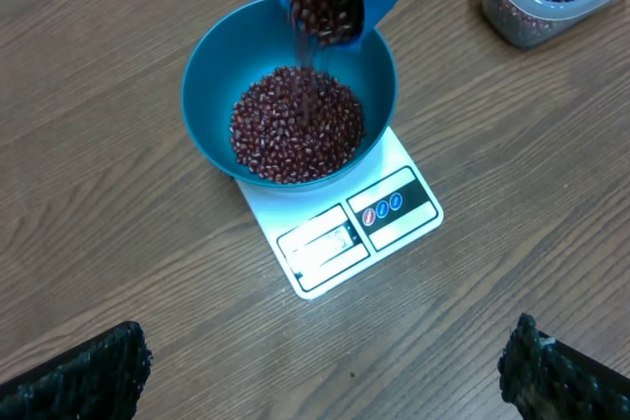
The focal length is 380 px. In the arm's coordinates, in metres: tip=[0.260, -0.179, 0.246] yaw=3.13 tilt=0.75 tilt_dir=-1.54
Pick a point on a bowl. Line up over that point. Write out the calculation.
Bowl: pixel (246, 46)
Going straight down, the gripper lands at: (343, 330)
Gap right in the image ≈ -0.084 m
Gap up in the image ≈ 0.239 m
Image right, in the arm's axes = (cos(yaw), sin(yaw)) = (cos(3.13), sin(3.13)) = (-1.000, 0.012)
Image up, in the arm's axes = (-sin(yaw), cos(yaw)) = (-0.012, -1.000)
Move = gap right × image right + gap up × image up = -0.084 × (-1.000, 0.012) + 0.239 × (-0.012, -1.000) = (0.081, -0.240) m
Target = tip + move = (0.260, -0.179) + (0.081, -0.240) = (0.341, -0.419) m
Distance to move = √(0.081² + (-0.240)²) = 0.253 m
Lined up already (within 0.02 m)? 0.253 ≥ 0.02, so no
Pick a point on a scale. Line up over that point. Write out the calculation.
Scale: pixel (335, 226)
Going straight down, the gripper lands at: (343, 330)
Gap right in the image ≈ -0.007 m
Gap up in the image ≈ 0.090 m
Image right, in the arm's axes = (cos(yaw), sin(yaw)) = (cos(3.13), sin(3.13)) = (-1.000, 0.012)
Image up, in the arm's axes = (-sin(yaw), cos(yaw)) = (-0.012, -1.000)
Move = gap right × image right + gap up × image up = -0.007 × (-1.000, 0.012) + 0.090 × (-0.012, -1.000) = (0.006, -0.090) m
Target = tip + move = (0.260, -0.179) + (0.006, -0.090) = (0.266, -0.269) m
Distance to move = √(0.006² + (-0.090)²) = 0.090 m
Lined up already (within 0.02 m)? 0.090 ≥ 0.02, so no
